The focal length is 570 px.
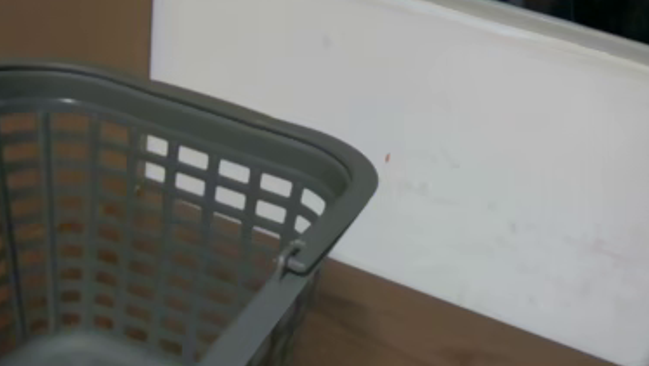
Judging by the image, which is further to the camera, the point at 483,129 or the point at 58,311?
the point at 483,129

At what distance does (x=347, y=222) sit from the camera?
321 millimetres

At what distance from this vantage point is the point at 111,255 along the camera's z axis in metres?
0.527

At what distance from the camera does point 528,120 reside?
24.20 inches

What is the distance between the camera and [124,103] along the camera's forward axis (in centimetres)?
46.4

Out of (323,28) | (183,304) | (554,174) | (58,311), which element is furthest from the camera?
(323,28)

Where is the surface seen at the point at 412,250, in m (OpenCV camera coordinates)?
(0.116, 0.089, 0.729)

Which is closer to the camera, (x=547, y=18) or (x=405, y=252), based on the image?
(x=547, y=18)

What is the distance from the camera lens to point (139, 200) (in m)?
0.487

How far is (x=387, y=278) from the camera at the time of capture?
749 millimetres

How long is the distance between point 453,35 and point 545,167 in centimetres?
18.3

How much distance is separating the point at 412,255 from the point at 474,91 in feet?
0.757

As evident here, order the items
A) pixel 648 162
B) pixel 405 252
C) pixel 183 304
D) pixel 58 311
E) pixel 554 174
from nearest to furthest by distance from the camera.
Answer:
1. pixel 183 304
2. pixel 58 311
3. pixel 648 162
4. pixel 554 174
5. pixel 405 252

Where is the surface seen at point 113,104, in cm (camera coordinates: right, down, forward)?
(-16.1, -6.0, 46.7)

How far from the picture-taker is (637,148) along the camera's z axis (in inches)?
22.48

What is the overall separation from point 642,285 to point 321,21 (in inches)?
19.47

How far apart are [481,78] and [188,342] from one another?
1.342 feet

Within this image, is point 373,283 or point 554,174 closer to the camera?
point 554,174

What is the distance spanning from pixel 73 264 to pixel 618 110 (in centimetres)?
55.3

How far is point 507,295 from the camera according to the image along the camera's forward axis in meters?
0.690

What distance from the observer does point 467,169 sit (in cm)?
66.3

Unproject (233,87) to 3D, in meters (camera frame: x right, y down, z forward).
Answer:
(-0.115, -0.124, 0.766)

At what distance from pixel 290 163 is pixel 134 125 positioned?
130 mm
